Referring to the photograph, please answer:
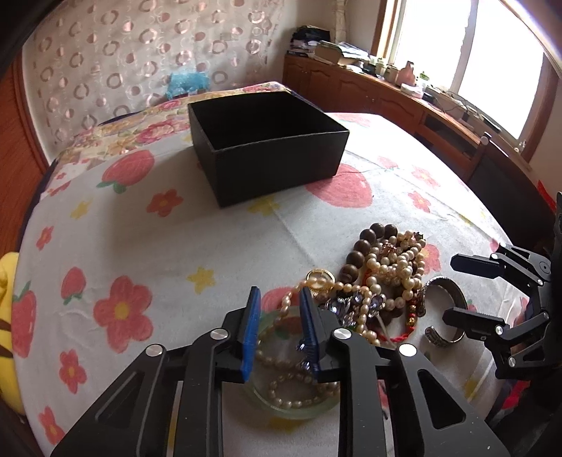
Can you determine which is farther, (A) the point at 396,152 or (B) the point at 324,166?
(A) the point at 396,152

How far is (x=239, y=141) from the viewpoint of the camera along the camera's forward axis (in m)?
0.244

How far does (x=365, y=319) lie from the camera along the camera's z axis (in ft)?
0.351

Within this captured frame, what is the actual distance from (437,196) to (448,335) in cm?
19.0

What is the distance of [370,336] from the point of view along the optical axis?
4.08 inches

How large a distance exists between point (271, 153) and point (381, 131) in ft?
0.954

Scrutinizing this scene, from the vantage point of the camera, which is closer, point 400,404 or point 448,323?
point 400,404

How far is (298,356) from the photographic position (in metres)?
0.117

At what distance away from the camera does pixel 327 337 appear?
77 mm

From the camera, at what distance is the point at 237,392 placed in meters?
0.100

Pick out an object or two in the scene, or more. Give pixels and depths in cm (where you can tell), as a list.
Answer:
- wooden cabinet (386, 95): 103.6 cm
- green glass bangle (300, 412)
- black open box (267, 141): 14.5 cm

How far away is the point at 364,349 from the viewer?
0.066 metres

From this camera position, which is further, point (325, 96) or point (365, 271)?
point (325, 96)

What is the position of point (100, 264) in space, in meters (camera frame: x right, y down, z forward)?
(-0.150, 0.021, 0.133)

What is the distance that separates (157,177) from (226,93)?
47.27 inches

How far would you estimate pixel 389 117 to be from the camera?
1.109 m

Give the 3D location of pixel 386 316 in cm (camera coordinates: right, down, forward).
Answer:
(7.0, 5.1, 12.6)

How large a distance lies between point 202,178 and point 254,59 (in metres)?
2.060
